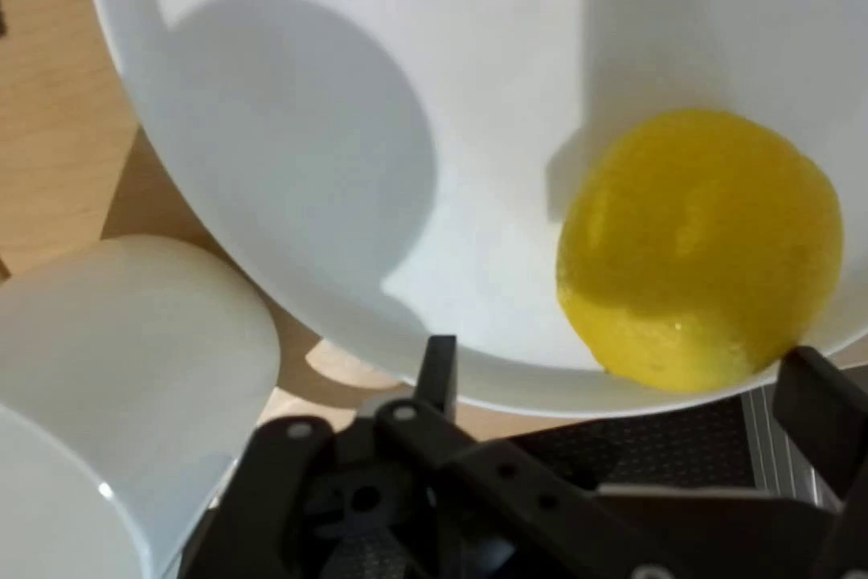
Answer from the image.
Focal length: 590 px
**Question:** Does a 3 cm opening suffice to grasp the bright yellow lemon near (x=700, y=248) across its width?
**Answer:** no

**Question:** Which of the bright yellow lemon near (x=700, y=248) or the round white plate near (x=483, y=200) is the shorter distance from the camera?
**Answer:** bright yellow lemon

**Question:** how far the bright yellow lemon near (x=700, y=248) from the round white plate near (x=483, y=200)
Give it in centimetres.
**Answer:** 7.4

